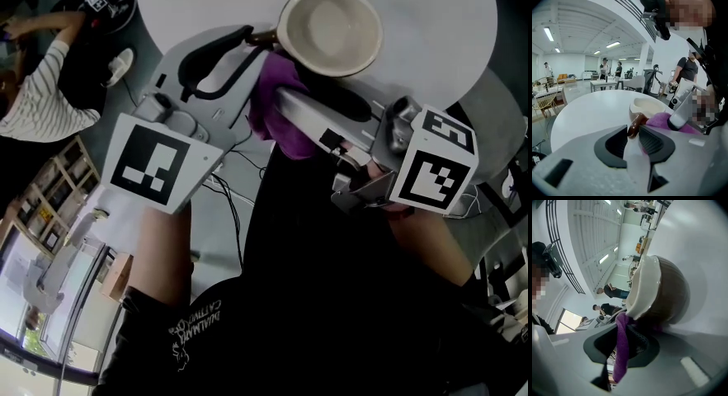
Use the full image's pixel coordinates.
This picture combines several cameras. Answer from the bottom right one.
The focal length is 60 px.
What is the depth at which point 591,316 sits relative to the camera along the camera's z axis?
2680 mm

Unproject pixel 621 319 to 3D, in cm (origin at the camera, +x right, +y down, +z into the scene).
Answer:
(-1.6, 4.0, 10.4)

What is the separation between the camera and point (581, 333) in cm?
5.3

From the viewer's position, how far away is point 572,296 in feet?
8.416

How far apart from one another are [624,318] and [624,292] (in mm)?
2030

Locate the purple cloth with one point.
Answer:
[620, 353]

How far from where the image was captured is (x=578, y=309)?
2.505 m

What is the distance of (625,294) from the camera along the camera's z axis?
2110mm

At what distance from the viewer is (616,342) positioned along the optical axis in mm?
90

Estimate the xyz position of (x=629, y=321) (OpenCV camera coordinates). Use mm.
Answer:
(-1, 45, 108)

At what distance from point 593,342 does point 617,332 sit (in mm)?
52

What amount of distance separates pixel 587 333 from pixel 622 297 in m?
2.094

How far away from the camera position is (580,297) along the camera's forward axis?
2810 millimetres

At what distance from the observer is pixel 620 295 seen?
2.103m
